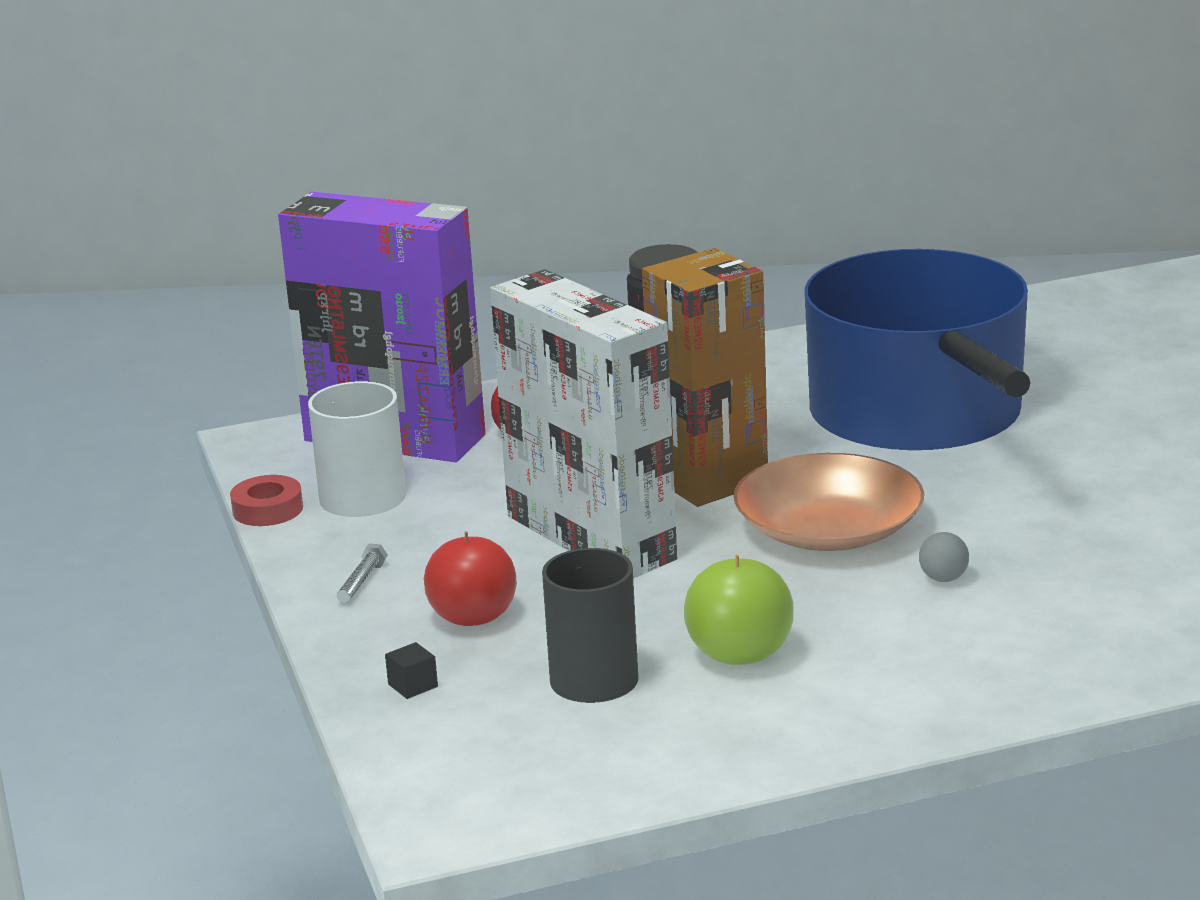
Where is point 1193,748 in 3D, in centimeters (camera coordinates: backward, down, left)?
(-302.7, 37.3, -74.2)

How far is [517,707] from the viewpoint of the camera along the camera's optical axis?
1792mm

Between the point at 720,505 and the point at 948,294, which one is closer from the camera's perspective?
the point at 720,505

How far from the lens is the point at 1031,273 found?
14.667ft

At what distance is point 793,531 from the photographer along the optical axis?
201.2cm

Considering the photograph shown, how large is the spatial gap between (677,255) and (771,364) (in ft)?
0.560

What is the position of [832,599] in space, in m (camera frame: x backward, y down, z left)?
(-1.913, 0.118, -0.184)

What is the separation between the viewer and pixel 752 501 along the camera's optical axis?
203.3 cm

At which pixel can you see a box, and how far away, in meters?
[387,312], 2.131 meters

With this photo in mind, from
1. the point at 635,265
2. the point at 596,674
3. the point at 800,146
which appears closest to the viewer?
the point at 596,674

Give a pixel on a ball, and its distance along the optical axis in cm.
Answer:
[944,557], 190.5 cm

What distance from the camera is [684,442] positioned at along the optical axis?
6.746 ft

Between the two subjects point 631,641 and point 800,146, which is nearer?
point 631,641

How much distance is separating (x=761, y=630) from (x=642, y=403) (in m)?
0.222

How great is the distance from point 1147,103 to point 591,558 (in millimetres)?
2879

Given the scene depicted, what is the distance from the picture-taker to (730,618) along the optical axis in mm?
1787

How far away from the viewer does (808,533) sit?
6.584 ft

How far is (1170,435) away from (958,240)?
242.9cm

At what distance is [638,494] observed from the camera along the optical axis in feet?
6.344
